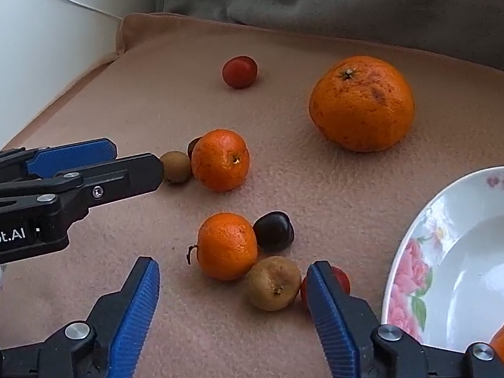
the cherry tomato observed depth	30.0 centimetres
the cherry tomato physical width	3.4 centimetres
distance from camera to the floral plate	14.2 centimetres
